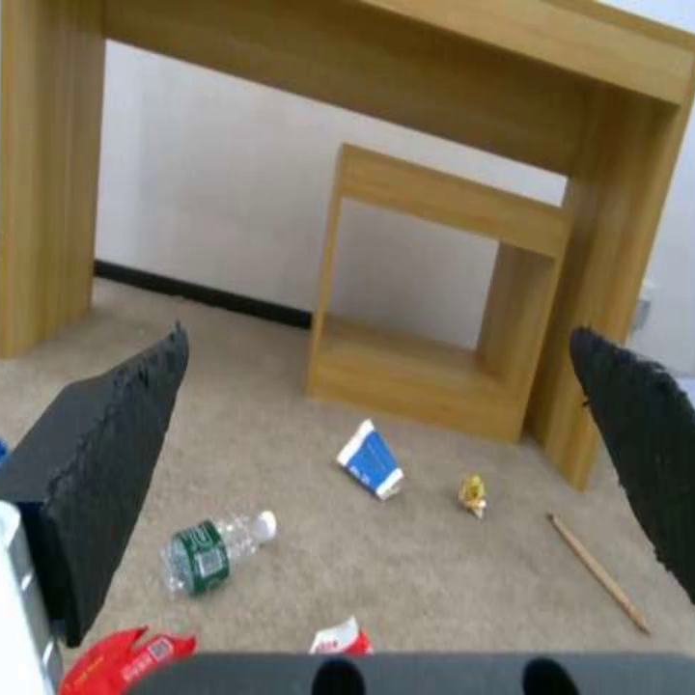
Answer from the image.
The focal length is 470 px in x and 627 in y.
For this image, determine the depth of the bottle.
It's 0.629 m away.

